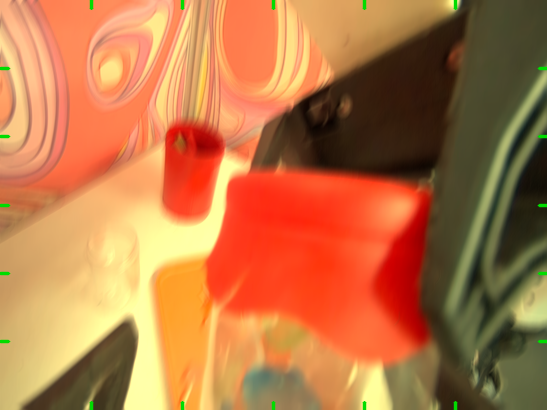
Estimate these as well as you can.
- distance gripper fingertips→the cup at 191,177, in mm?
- 336mm.
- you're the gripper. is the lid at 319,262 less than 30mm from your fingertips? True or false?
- False.
